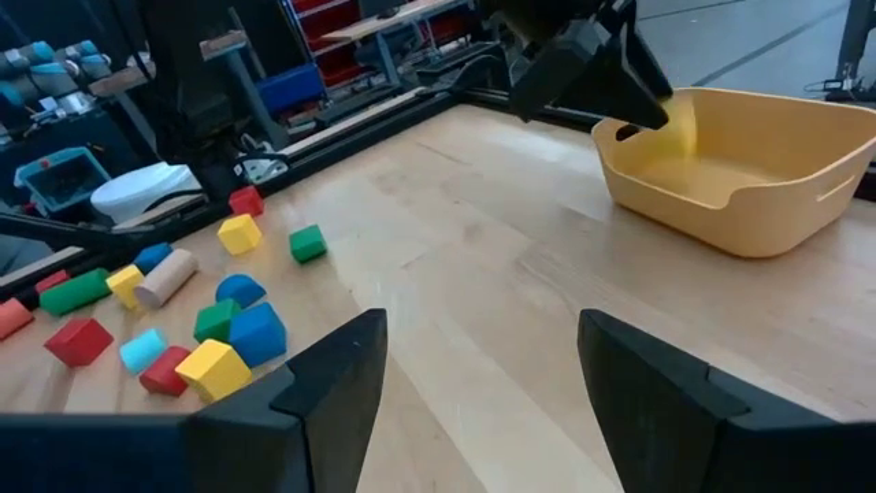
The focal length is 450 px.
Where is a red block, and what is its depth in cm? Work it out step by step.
Position in the image: (80, 341)
Edges: (62, 325), (94, 357)
Span in the image = sqrt((94 - 62)**2 + (357 - 325)**2) = 45 px
Physical span ~ 4.1 cm
Depth = focal length * physical span / span in the image = 450 * 4.1 / 45 = 41.0 cm
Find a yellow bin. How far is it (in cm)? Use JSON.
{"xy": [722, 175], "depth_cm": 33.9}
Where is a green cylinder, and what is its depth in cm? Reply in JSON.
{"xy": [84, 289], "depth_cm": 47.0}
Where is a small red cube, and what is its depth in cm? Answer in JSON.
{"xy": [59, 275], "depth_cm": 50.4}
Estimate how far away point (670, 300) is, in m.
0.26
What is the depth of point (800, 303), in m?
0.24
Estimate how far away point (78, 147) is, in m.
2.07
